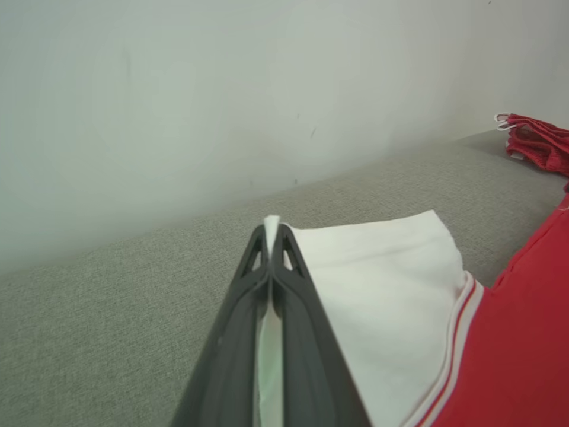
estimated 3D distance, the point at 41,171 to the point at 306,99: 356 mm
the point at 127,134 camera range: 324 mm
3D dist the point at 214,110 to the point at 490,255: 334 mm
measured depth of the point at 214,110: 367 mm
the point at 416,193 depth beyond the point at 490,255: 88 mm
greater camera distance (the point at 306,99, the point at 41,171): the point at 306,99
viewer distance to the point at 255,96: 387 mm
